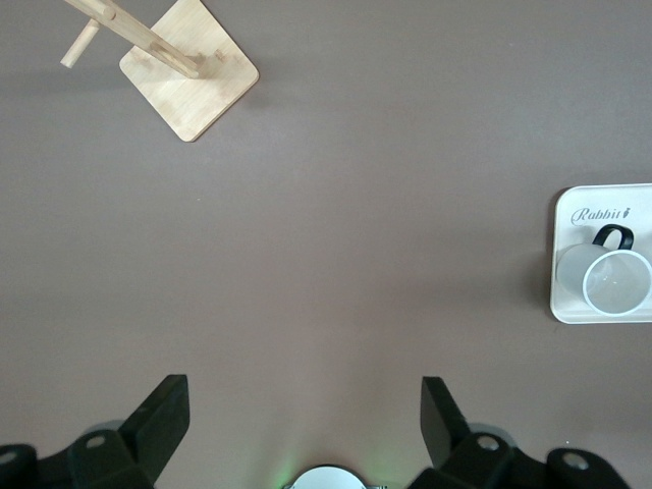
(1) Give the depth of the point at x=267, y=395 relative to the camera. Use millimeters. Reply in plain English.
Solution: Along the camera's viewing axis, the point at x=267, y=395 is 697 mm out.
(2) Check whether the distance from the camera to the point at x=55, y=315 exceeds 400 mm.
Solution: yep
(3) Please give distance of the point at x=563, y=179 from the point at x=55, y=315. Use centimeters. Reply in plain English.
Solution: The real-world distance between the point at x=563, y=179 and the point at x=55, y=315 is approximately 88.2 cm.
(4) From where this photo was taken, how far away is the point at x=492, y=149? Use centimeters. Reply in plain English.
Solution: Measured from the camera, the point at x=492, y=149 is 60.5 cm away.
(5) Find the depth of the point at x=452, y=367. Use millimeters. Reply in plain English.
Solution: Measured from the camera, the point at x=452, y=367 is 669 mm away.
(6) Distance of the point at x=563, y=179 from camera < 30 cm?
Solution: nope
